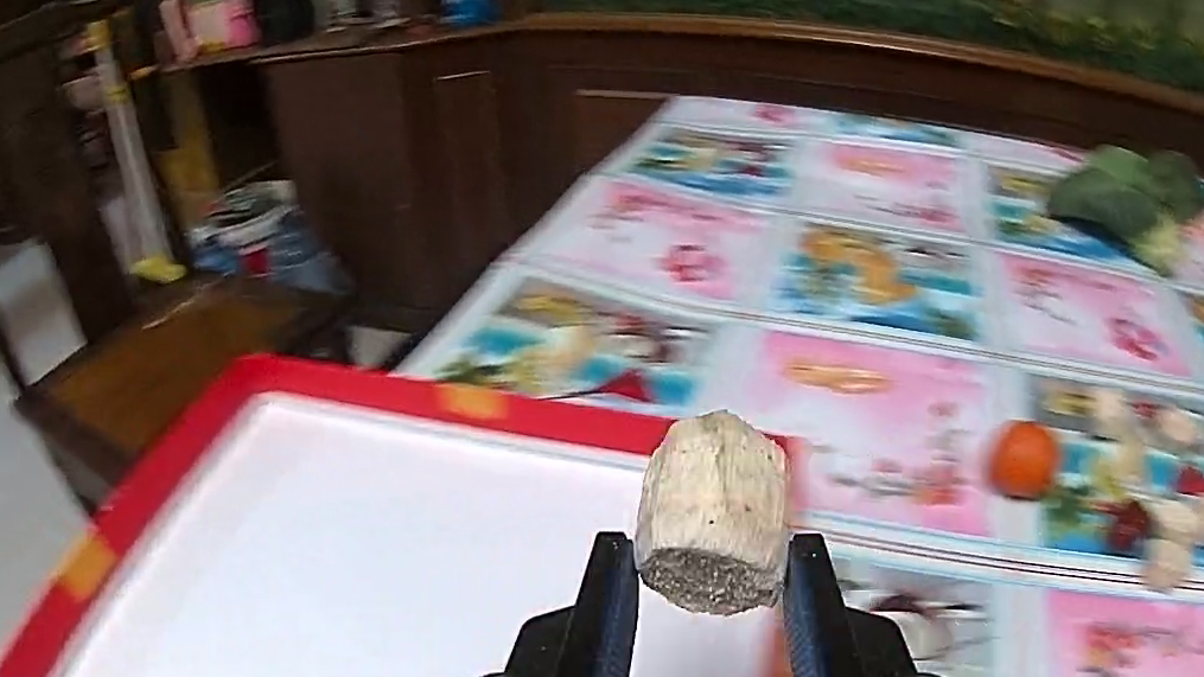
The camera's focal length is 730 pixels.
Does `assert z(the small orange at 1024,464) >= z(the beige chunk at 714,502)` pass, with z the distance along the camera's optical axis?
yes
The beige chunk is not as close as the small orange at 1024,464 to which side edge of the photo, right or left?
right
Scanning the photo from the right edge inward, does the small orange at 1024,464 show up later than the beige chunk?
no
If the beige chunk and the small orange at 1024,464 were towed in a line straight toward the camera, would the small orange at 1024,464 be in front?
no
